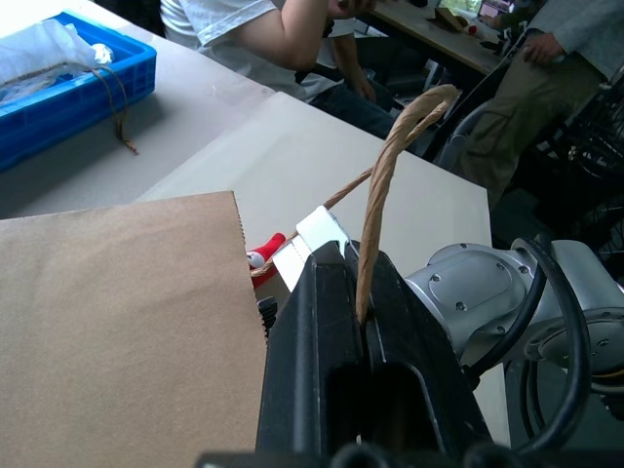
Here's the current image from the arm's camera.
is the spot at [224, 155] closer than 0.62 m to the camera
yes
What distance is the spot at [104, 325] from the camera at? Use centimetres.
Approximately 13.3 cm.
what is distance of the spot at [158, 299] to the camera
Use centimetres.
Roughly 13.9 cm from the viewpoint.
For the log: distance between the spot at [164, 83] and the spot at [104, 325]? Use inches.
Somewhere around 19.4 in.
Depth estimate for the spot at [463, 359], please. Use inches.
Maybe 7.5 in.
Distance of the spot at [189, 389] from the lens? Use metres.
About 0.134 m.
